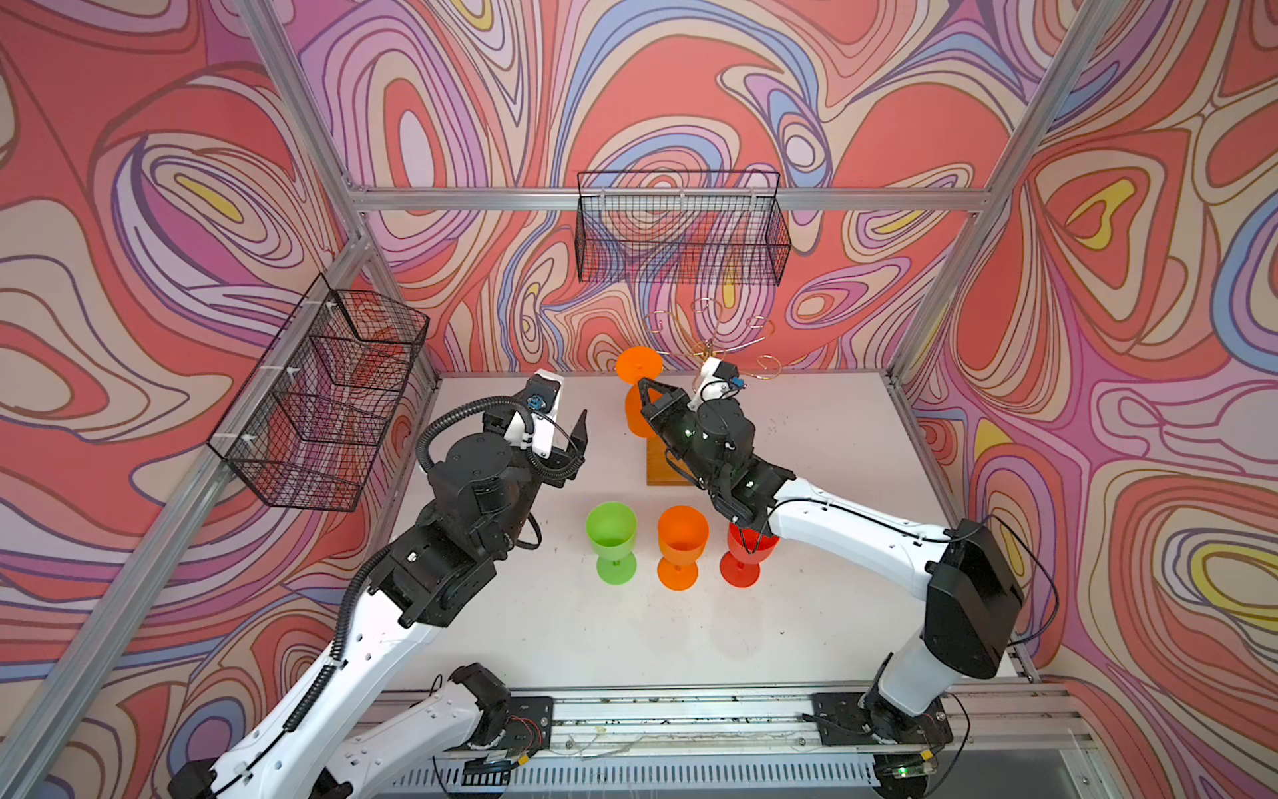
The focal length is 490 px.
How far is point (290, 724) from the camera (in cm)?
38.2
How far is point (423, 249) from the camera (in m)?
1.01
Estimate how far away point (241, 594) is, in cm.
67.8
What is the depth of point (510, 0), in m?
0.73
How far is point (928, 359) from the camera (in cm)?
116.4
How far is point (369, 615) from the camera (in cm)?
41.8
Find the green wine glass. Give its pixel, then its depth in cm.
(612, 525), 83.9 cm
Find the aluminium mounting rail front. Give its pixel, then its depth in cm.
(690, 745), 73.6 cm
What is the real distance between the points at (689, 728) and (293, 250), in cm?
98.3
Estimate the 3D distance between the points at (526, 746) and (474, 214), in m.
0.94
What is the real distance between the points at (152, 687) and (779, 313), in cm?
120.5
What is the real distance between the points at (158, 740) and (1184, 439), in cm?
126.6
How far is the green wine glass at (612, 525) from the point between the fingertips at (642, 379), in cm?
26.4
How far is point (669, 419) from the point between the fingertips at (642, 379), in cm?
10.7
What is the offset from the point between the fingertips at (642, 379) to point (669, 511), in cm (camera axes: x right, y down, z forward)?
4.5, 21.3, 4.8
